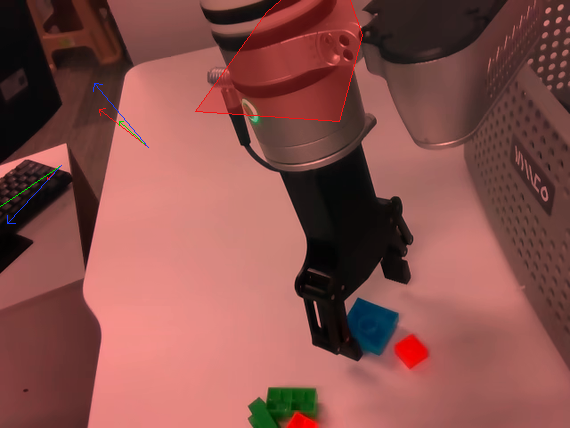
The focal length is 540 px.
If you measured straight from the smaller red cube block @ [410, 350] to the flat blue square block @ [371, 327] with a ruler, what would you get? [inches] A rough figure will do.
about 1 in
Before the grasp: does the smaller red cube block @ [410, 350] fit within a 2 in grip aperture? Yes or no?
yes
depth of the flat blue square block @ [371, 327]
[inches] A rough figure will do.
about 15 in
